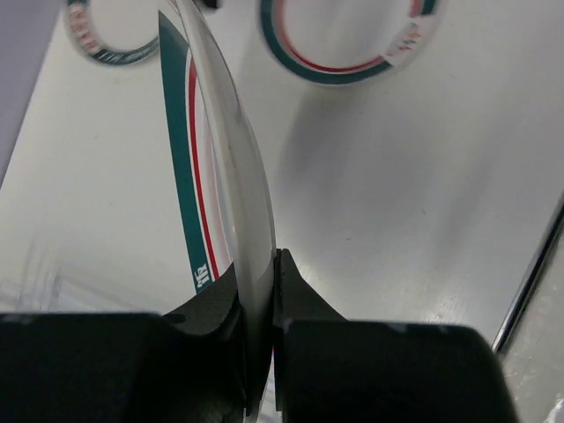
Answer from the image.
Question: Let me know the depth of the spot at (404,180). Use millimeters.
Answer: Approximately 370mm.

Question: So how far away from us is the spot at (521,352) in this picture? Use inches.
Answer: That's 12.9in.

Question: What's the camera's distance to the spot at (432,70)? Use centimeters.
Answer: Around 36.5cm.

